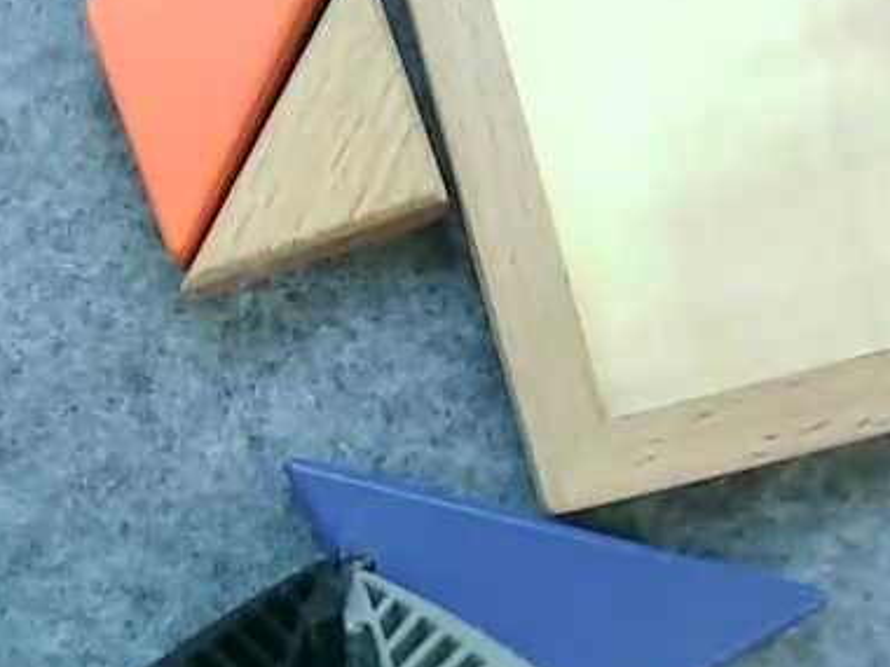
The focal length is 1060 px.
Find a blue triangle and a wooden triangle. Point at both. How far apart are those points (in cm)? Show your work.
Blue triangle: at (574, 600), depth ~ 12.1 cm
Wooden triangle: at (326, 153), depth ~ 12.7 cm
Offset in the image plane ~ 6.0 cm
Depth offset = 12.7 - 12.1 = 0.6 cm
Total distance = sqrt(offset in the image plane**2 + depth offset**2) = sqrt(6.0**2 + 0.6**2) = 6.0 cm
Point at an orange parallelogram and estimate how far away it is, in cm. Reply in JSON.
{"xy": [211, 22], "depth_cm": 12.9}
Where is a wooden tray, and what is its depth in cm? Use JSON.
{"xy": [516, 317], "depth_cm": 12.5}
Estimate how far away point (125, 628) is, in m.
0.132
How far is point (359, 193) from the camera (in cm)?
12.7
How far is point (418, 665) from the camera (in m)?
0.104
